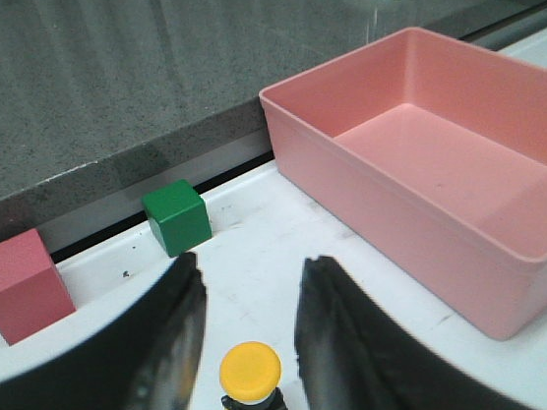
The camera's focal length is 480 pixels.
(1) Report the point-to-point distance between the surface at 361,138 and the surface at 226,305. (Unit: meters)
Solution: 0.283
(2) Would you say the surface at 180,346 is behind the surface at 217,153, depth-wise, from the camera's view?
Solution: no
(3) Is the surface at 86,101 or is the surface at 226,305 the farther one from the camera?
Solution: surface at 86,101
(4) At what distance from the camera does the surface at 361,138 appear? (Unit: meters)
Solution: 0.598
